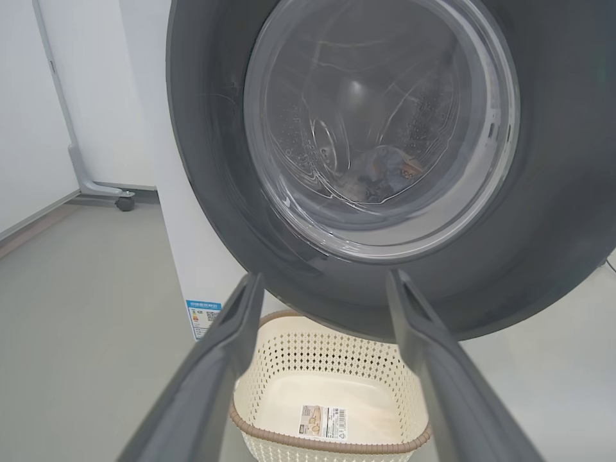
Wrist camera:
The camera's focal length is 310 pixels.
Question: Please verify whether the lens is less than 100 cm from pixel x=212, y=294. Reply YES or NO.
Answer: YES

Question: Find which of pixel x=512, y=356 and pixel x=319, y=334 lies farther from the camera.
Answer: pixel x=512, y=356

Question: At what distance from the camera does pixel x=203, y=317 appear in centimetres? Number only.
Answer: 57.8

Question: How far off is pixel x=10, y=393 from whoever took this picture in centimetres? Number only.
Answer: 53.1

